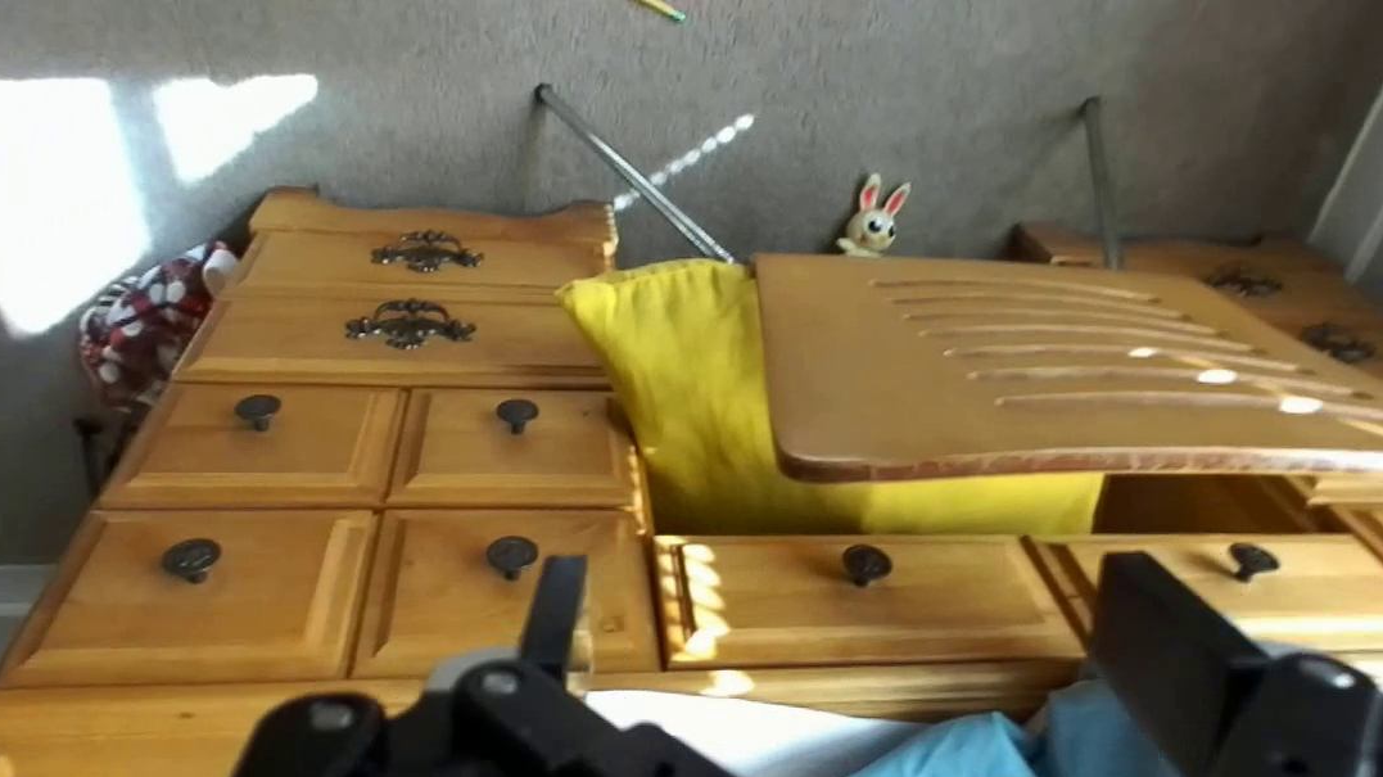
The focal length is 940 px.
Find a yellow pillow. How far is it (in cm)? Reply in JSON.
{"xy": [668, 312], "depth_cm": 68.2}
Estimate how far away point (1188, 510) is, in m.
0.777
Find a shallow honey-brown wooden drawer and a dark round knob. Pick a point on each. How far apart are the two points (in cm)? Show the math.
Shallow honey-brown wooden drawer: at (199, 595), depth ≈ 55.1 cm
Dark round knob: at (867, 563), depth ≈ 59.2 cm
Difference in the image plane ≈ 39.9 cm
Depth difference = 59.2 − 55.1 = 4.1 cm
Straight-line distance = √(difference in the image plane² + depth difference²) = √(39.9² + 4.1²) = 40.1 cm
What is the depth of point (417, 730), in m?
0.114
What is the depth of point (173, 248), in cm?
108.4
